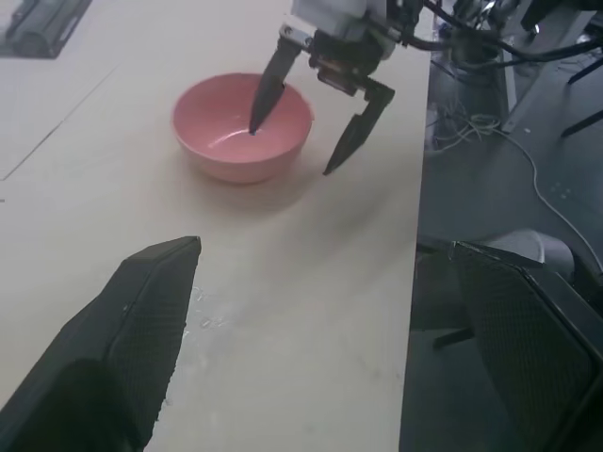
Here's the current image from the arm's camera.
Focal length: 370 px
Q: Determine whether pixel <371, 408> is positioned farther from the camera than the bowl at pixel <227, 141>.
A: no
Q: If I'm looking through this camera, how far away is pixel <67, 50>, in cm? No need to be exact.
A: 50 centimeters
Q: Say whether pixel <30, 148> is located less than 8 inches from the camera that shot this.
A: no
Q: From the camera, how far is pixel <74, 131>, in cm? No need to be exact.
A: 40 centimeters
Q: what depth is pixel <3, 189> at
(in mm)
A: 351 millimeters
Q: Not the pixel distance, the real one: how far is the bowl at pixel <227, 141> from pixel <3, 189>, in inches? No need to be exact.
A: 9 inches
